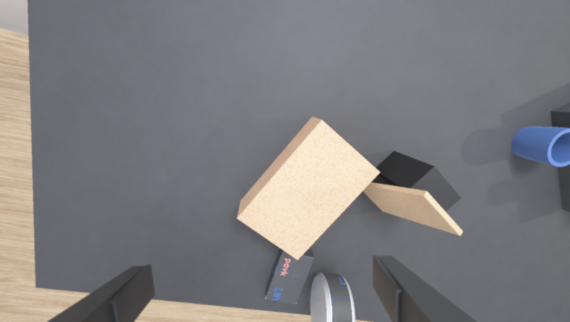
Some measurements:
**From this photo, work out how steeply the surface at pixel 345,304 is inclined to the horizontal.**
51°

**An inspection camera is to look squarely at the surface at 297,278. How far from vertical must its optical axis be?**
0°

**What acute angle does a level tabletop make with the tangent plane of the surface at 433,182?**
0°

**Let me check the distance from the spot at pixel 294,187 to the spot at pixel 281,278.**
14.8 cm

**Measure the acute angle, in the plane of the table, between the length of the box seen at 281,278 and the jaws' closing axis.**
69°

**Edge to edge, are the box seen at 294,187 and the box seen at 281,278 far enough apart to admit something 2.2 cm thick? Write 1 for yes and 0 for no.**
0

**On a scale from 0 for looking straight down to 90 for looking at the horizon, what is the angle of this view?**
15°

